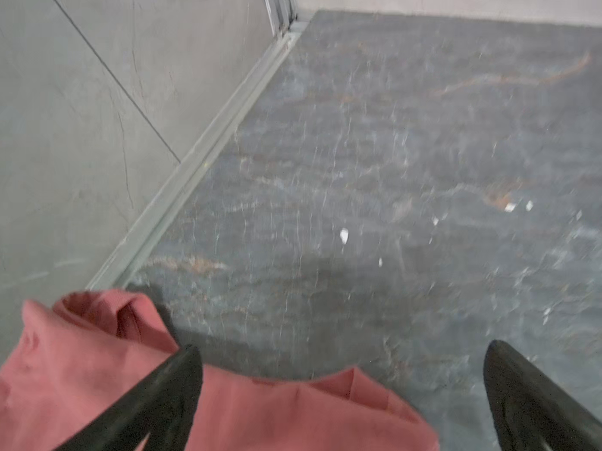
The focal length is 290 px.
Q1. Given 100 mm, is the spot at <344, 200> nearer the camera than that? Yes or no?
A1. No.

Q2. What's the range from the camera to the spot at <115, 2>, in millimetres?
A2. Estimated at 267 mm.

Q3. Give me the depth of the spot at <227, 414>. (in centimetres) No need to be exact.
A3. Looks like 17 cm.

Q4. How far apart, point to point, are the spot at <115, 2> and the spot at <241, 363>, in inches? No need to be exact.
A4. approx 12 in

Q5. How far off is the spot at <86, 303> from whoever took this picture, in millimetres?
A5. It's about 235 mm away.

